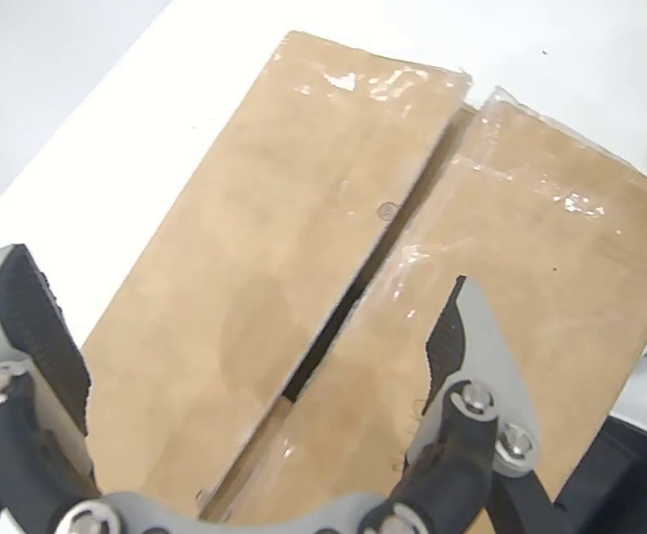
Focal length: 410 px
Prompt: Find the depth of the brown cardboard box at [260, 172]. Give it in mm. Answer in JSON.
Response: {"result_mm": 227}

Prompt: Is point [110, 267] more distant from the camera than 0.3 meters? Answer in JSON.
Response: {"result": true}

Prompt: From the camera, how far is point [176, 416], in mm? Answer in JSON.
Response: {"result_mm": 202}

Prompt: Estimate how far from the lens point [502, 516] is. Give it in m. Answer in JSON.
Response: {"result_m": 0.084}

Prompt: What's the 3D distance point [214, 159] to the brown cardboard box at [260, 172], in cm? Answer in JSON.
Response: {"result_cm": 3.1}

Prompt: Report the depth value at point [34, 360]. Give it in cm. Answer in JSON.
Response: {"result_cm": 7.5}

